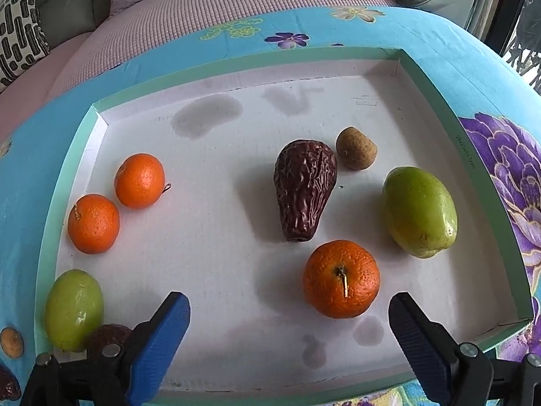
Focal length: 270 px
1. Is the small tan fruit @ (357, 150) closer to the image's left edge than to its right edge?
no
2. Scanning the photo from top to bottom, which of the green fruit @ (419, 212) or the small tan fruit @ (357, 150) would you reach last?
the green fruit
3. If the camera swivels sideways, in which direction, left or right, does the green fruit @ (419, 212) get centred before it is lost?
right
